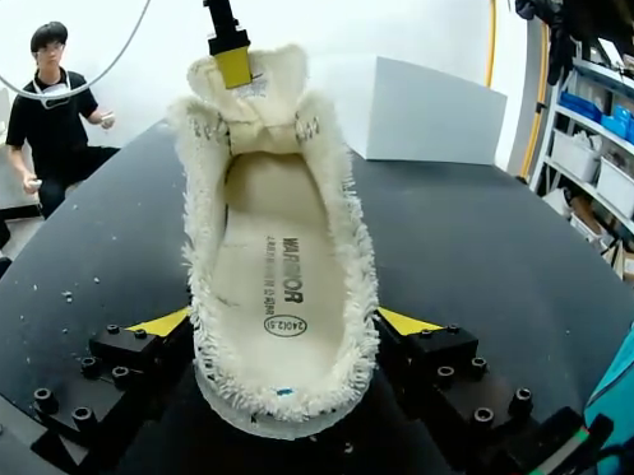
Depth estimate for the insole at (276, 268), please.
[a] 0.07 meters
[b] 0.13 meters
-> [b] 0.13 meters
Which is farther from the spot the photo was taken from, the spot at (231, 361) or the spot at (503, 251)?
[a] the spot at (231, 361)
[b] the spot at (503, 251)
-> [b] the spot at (503, 251)
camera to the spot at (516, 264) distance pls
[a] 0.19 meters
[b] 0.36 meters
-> [a] 0.19 meters
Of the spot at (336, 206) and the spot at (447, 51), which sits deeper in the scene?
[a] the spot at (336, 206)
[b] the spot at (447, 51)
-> [b] the spot at (447, 51)
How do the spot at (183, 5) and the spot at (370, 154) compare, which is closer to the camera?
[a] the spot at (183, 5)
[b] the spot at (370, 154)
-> [b] the spot at (370, 154)
